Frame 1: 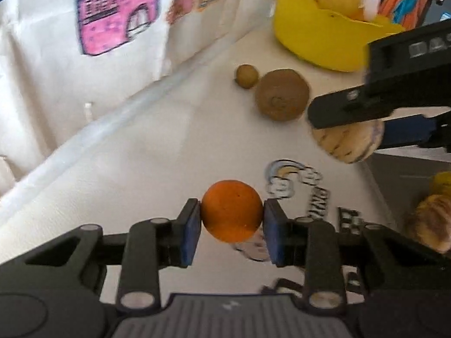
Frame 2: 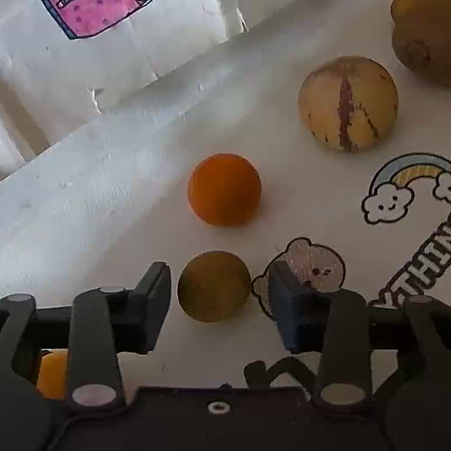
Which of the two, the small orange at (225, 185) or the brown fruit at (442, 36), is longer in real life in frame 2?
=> the brown fruit
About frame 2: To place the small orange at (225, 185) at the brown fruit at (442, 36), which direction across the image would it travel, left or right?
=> right
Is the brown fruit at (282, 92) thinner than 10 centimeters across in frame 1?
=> yes
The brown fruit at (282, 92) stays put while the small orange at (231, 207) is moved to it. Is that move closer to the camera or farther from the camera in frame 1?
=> farther
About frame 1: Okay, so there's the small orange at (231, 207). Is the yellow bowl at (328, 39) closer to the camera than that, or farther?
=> farther
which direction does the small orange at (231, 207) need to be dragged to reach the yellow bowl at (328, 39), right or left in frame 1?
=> right
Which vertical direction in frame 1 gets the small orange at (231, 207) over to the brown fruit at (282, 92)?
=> up
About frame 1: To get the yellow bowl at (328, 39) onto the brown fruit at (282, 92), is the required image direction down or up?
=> down
